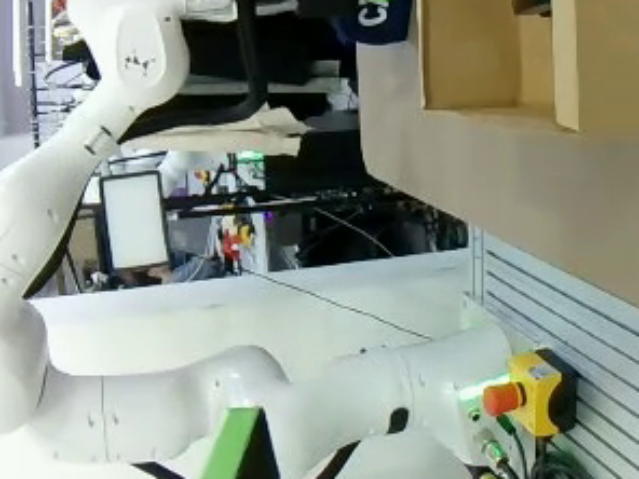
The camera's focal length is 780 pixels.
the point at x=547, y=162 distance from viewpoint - 60.8 cm
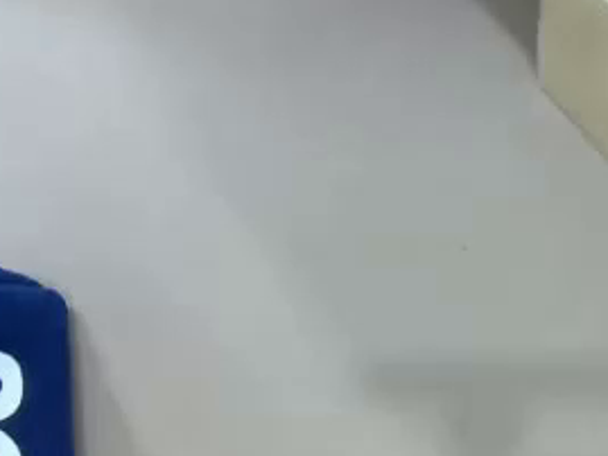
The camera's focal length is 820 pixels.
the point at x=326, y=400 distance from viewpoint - 25.2 cm
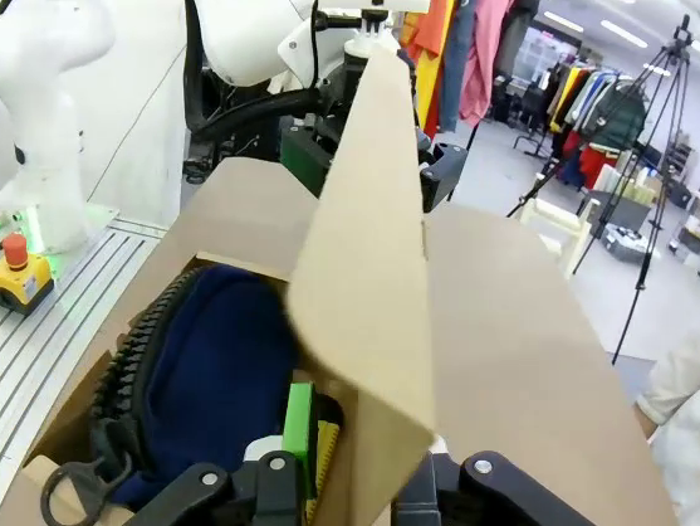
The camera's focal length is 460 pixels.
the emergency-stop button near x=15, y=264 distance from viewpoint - 50.6 cm
